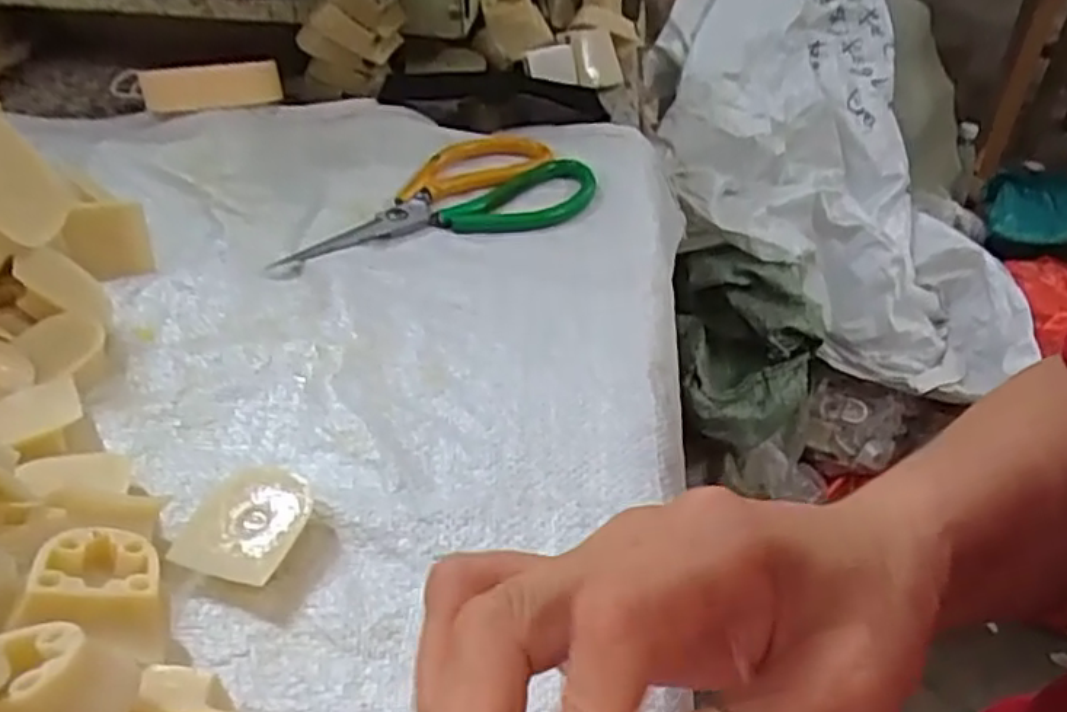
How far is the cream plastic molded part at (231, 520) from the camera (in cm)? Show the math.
Opposite edges: (280, 468), (208, 577)
Real span: about 4.8 cm
Apparent span = sqrt((280 - 208)^2 + (577 - 468)^2) = 131 px
Focal length: about 870 px
Distance = focal length * real span / apparent span = 870 * 4.8 / 131 = 31.9 cm
